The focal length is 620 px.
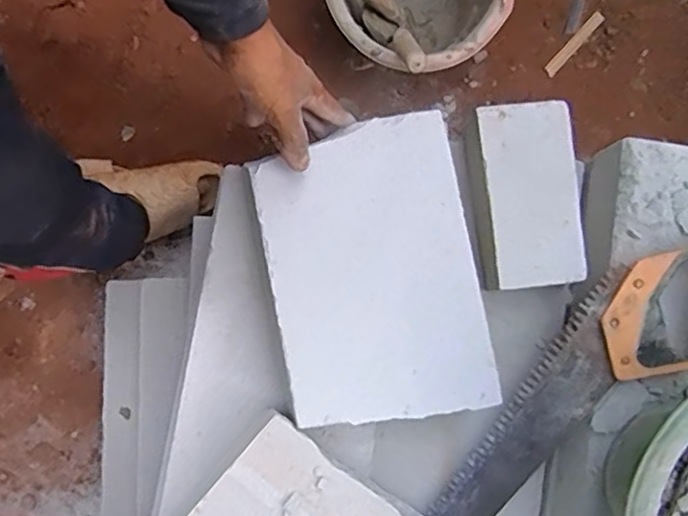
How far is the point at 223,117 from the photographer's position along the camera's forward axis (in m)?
1.11

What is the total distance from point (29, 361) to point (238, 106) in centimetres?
58.8

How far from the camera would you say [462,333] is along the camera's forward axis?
59.2 centimetres

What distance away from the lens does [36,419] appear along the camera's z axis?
1103 millimetres

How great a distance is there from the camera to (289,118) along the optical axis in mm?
500

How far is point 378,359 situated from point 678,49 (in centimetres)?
97.2

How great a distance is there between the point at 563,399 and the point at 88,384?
0.84 m

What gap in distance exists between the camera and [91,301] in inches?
44.15

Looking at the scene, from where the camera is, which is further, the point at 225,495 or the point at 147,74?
the point at 147,74

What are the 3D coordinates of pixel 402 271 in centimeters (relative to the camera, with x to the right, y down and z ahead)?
(5.5, 1.3, 58.7)

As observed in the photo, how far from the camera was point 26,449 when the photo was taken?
110.1 centimetres

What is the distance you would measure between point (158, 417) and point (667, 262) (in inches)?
25.29

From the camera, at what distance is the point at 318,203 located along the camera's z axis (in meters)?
0.58

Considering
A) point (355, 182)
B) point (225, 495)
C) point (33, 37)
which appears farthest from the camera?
point (33, 37)

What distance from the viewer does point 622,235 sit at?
0.62 metres

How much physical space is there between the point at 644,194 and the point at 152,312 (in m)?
0.61

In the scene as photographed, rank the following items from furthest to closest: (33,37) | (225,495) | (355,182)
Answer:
1. (33,37)
2. (355,182)
3. (225,495)

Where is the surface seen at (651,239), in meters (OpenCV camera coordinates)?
(0.307, -0.019, 0.621)

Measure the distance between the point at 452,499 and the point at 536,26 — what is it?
0.86 metres

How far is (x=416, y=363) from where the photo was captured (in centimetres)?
58.2

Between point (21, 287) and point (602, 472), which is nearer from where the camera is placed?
point (602, 472)

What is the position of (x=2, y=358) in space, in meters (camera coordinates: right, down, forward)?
(-0.609, 0.179, 1.109)

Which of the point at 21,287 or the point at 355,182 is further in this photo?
the point at 21,287
